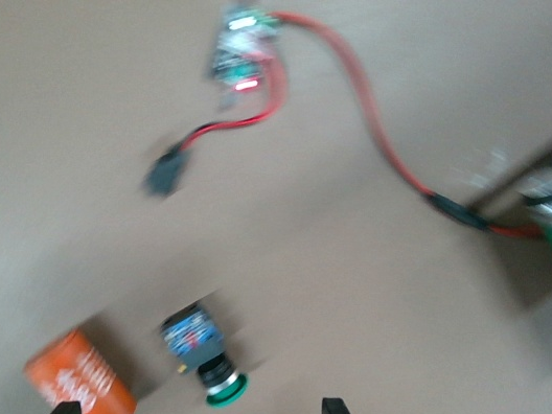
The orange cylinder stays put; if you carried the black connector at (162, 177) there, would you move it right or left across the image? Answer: left
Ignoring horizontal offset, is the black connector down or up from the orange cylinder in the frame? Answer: up
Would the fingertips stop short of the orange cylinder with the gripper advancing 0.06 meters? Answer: yes
